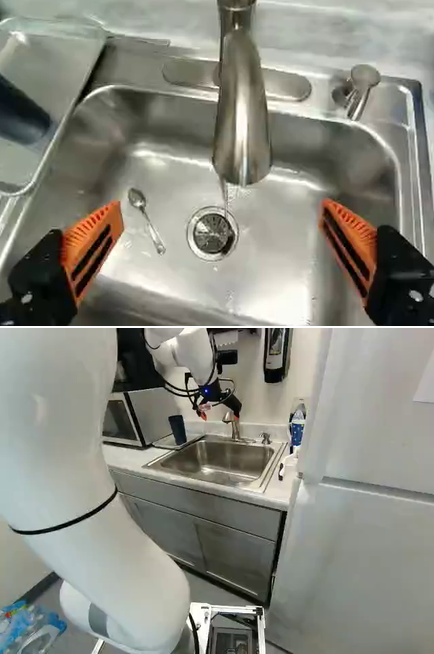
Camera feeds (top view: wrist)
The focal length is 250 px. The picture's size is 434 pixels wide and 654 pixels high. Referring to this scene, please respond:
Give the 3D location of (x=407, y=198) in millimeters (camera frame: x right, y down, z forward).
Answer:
(272, 50, 360)

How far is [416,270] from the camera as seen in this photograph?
11.0 centimetres

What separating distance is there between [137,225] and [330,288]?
418mm

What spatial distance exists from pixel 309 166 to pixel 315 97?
0.18 m

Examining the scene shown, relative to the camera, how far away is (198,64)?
1.461 feet

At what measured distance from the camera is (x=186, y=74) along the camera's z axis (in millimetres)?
441

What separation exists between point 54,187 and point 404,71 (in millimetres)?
648

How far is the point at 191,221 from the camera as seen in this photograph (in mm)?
580

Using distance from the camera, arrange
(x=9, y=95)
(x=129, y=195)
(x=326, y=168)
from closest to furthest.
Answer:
(x=9, y=95)
(x=326, y=168)
(x=129, y=195)

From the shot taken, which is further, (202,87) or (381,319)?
(202,87)

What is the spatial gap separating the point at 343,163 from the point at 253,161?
1.190ft

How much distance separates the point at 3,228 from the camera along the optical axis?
388 millimetres

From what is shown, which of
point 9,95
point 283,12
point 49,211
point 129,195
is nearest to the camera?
point 9,95

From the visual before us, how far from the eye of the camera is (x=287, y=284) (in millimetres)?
522

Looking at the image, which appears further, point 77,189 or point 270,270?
point 270,270

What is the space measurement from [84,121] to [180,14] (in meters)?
0.26

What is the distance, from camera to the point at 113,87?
45.0 cm

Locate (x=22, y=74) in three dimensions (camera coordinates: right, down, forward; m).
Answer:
(-0.371, -0.169, 0.467)

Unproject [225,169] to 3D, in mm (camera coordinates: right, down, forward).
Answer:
(7, 5, 205)

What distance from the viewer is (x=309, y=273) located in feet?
1.71

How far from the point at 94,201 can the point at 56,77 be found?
0.24 metres

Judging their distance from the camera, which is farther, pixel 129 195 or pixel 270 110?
pixel 129 195

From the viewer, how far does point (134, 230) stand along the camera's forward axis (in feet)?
1.89
